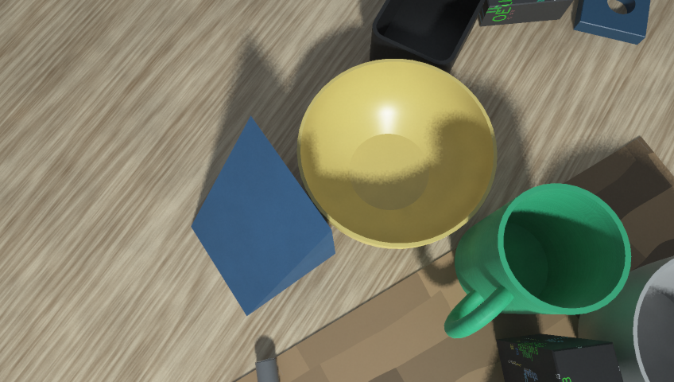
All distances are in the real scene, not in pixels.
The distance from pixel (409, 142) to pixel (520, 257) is 11.9 centimeters.
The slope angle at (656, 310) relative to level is 0°.
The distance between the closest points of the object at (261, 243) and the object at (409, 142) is 0.4 centimeters.
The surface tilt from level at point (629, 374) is 86°.
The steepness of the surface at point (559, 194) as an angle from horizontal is 90°.
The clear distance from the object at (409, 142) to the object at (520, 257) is 0.7 centimeters.
